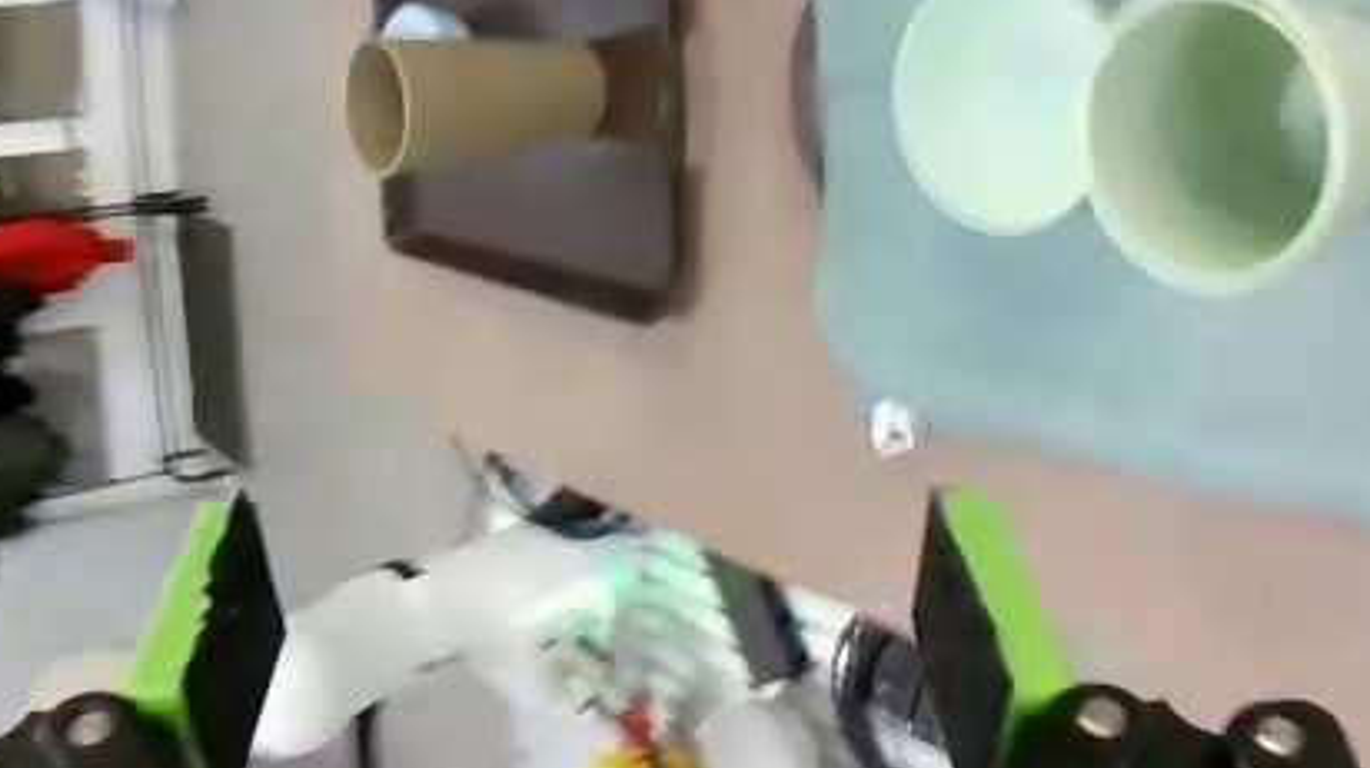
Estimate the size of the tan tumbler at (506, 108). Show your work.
True size ≈ 16.8 cm
Edges: (347, 108), (603, 108)
Size in pixels = 603 − 347 = 256 px
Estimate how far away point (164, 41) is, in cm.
423.4
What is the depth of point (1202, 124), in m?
0.380
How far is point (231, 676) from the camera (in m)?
0.120
